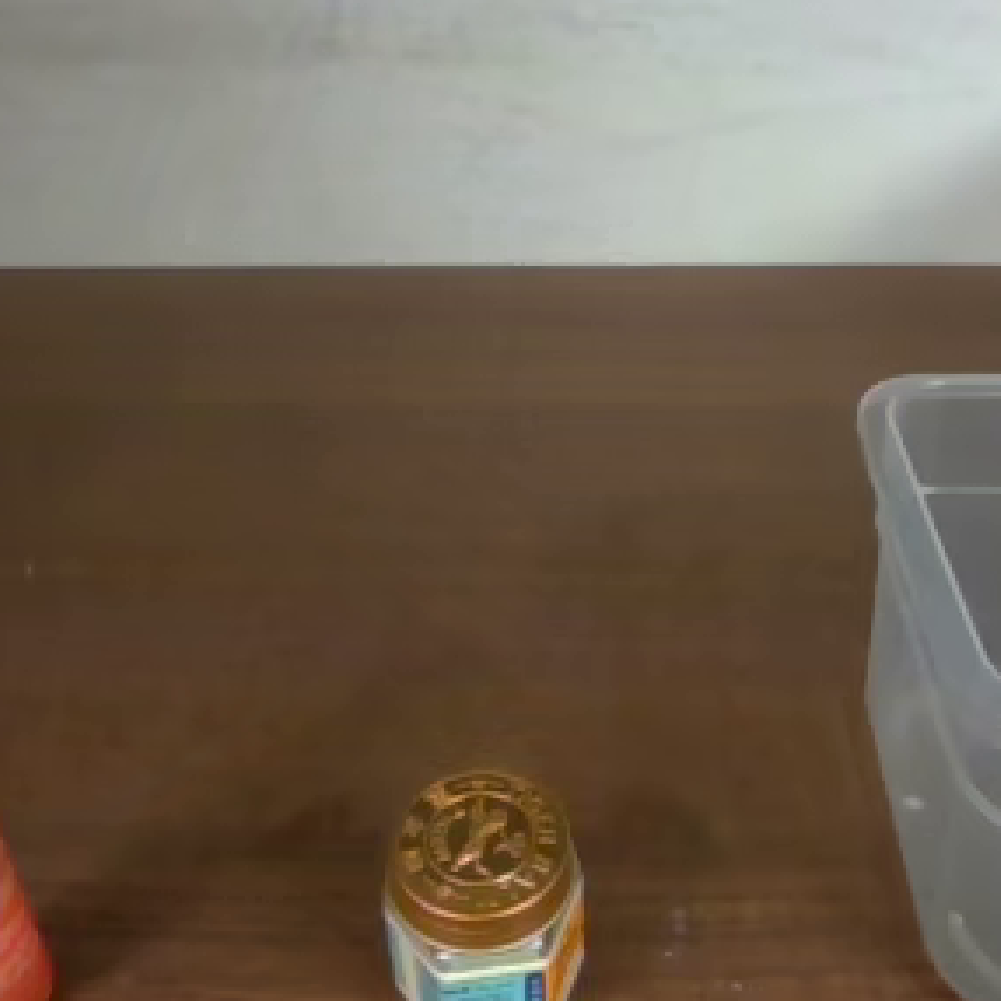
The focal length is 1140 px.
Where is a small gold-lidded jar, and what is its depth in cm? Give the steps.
Pixel: (484, 869)
Opposite edges: (386, 901), (582, 901)
Span in pixels = 582 - 386 = 196 px
True span ~ 4.2 cm
Depth = focal length * true span / span in pixels = 1140 * 4.2 / 196 = 24.4 cm
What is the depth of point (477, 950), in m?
0.231
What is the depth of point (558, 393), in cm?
51.8
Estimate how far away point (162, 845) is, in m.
0.306
